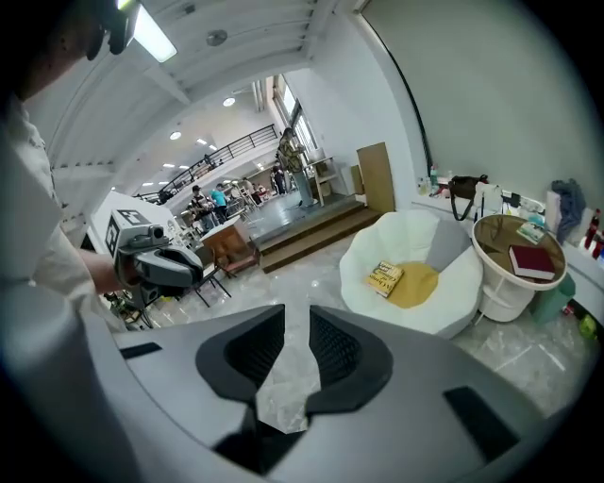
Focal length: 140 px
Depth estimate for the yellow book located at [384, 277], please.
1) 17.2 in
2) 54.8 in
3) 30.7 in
3
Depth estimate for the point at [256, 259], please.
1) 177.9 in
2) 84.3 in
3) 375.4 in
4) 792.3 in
2
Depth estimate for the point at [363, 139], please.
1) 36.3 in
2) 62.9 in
2
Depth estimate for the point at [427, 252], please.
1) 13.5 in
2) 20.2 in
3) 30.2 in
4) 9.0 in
3
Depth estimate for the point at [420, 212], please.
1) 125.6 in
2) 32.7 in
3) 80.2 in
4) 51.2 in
2
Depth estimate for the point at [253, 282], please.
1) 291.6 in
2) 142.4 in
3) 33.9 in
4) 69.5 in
4
